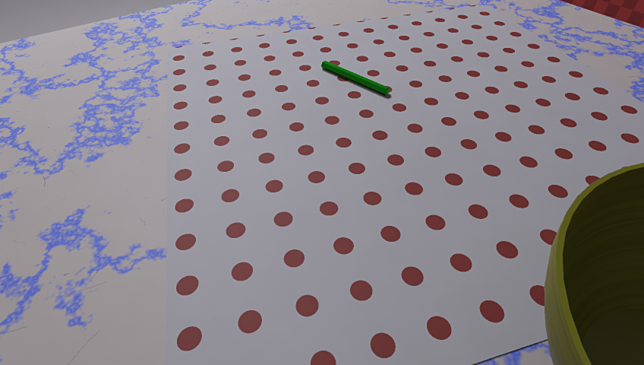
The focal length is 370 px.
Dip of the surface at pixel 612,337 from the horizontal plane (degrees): 0
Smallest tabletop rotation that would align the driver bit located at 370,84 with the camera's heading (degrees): 47
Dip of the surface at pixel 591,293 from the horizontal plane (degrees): 54
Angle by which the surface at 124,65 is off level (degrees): 0
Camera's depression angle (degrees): 46
